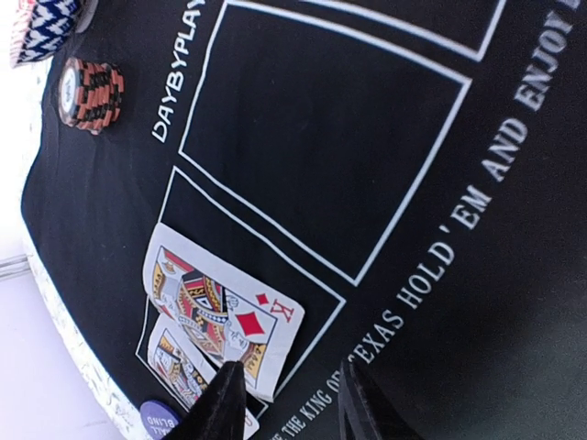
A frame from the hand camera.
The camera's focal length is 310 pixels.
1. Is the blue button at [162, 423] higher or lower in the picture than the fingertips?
lower
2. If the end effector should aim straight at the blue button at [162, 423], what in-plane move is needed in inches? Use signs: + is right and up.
[-3.7, -5.0]
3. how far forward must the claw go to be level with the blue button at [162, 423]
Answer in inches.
1.4
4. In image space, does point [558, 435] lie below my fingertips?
yes
